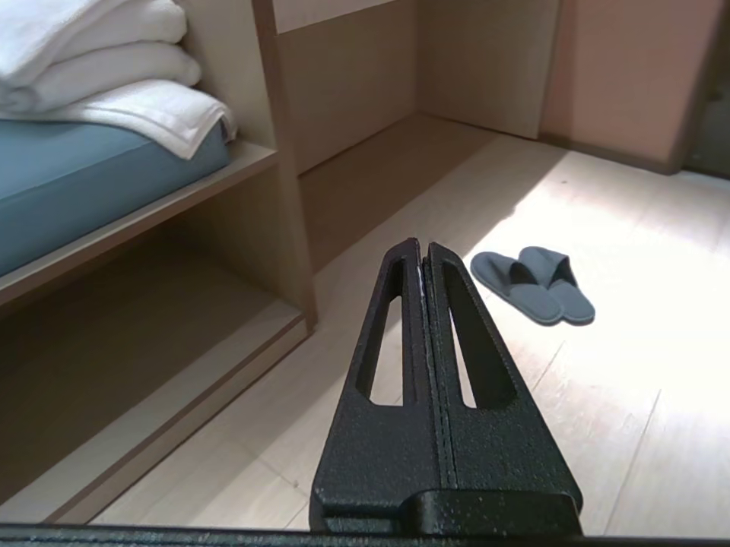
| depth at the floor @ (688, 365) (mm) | 962 |
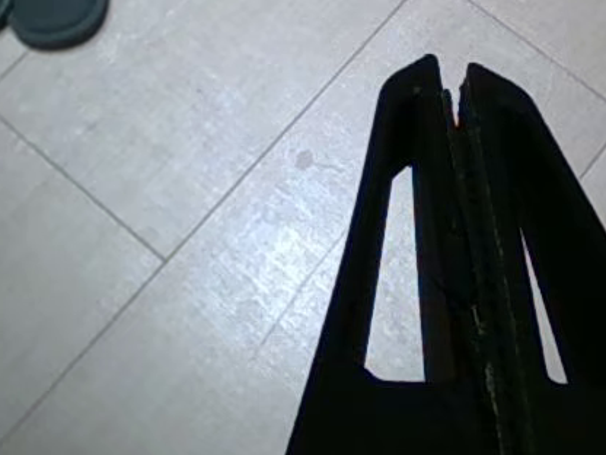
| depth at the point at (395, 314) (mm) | 679 |
